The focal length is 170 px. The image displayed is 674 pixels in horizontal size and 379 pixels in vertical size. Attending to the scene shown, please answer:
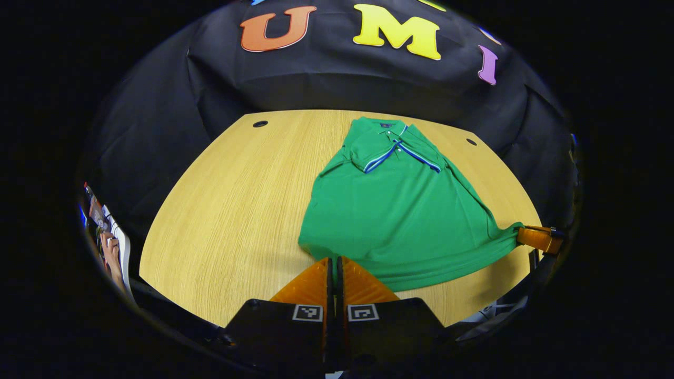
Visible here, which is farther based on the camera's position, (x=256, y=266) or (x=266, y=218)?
(x=266, y=218)

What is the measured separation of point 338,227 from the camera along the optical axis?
23.8cm

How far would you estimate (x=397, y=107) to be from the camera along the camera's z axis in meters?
0.549

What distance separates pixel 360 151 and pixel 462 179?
0.248m

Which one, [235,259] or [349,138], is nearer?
[235,259]

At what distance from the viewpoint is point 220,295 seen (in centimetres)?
15.1

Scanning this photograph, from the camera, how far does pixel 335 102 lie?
558mm

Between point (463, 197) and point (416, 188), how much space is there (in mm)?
112

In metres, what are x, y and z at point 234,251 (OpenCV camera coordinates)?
(-0.151, 0.099, 0.204)

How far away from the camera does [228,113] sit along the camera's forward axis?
56.2cm

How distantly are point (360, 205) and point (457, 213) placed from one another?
0.187 m

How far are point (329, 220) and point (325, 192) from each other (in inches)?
2.31

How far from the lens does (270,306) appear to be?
6.2cm

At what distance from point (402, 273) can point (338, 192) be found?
0.580 feet

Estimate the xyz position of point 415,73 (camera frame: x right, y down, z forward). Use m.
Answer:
(0.289, -0.492, 0.415)

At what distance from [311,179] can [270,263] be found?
0.181 m

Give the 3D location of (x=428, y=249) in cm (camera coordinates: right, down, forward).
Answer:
(13.6, 9.5, 20.9)

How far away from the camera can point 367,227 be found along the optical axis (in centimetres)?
23.7

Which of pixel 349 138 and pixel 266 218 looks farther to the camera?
pixel 349 138

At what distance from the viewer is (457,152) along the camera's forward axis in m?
0.415

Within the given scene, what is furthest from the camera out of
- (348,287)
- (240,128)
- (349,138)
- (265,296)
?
(240,128)

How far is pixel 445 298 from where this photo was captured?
0.152m

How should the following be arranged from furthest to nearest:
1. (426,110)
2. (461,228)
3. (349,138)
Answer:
(426,110) > (349,138) > (461,228)
